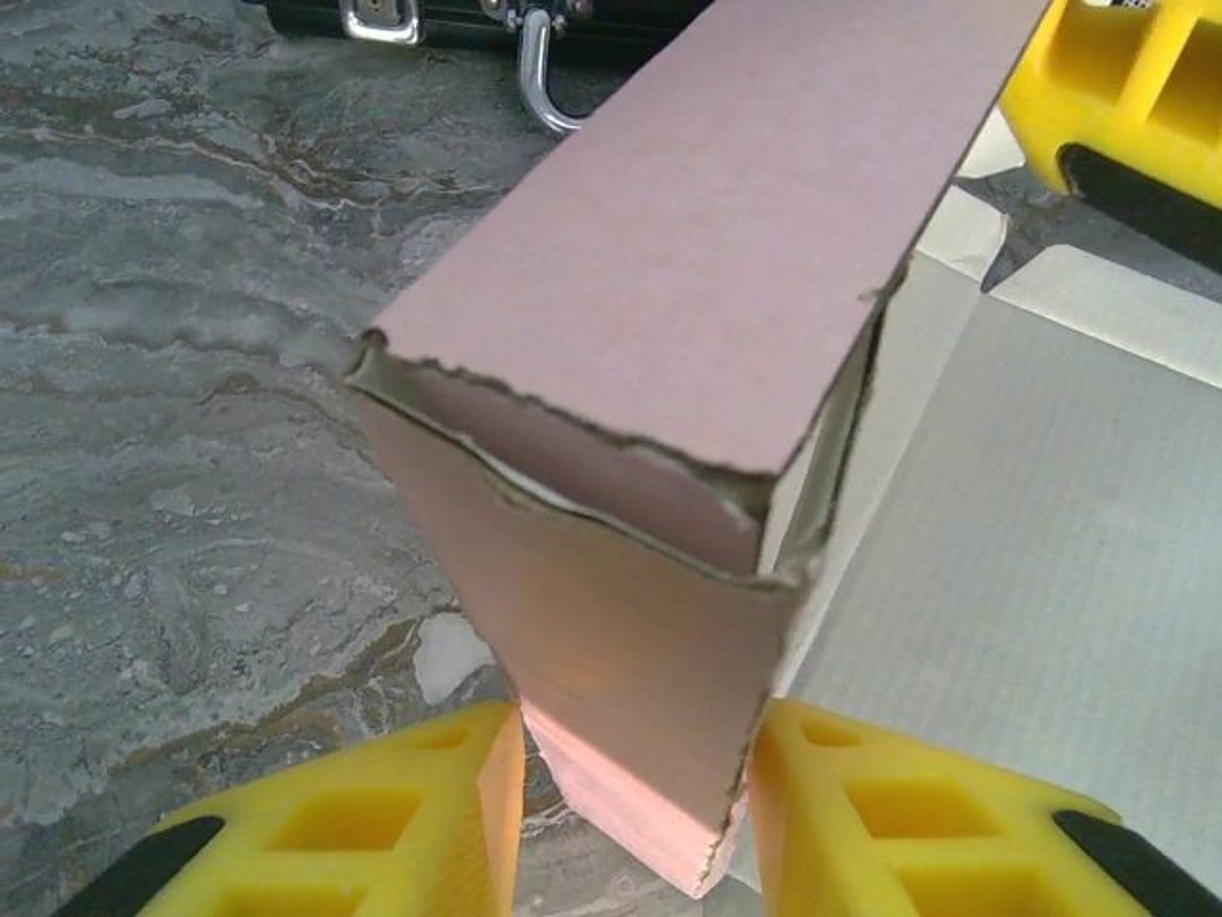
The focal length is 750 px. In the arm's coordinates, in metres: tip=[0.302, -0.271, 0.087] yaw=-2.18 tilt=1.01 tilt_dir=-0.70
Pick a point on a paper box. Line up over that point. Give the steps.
Paper box: pixel (617, 390)
Spot straight below the gripper: (630, 741)
Gap right in the picture ≈ -0.008 m
Gap up in the picture ≈ 0.010 m
Picture right, in the arm's axes = (cos(yaw), sin(yaw)) = (cos(-2.18), sin(-2.18)) = (-0.572, -0.820)
Picture up, in the arm's axes = (-sin(yaw), cos(yaw)) = (0.820, -0.572)
Move = gap right · picture right + gap up · picture up = -0.008 · (-0.572, -0.820) + 0.010 · (0.820, -0.572) = (0.013, 0.001) m
New position = tip + move = (0.302, -0.271) + (0.013, 0.001) = (0.315, -0.270) m
Length of the move = √(0.013² + 0.001²) = 0.013 m
Lined up already (within 0.02 m)? 0.013 < 0.02, so yes
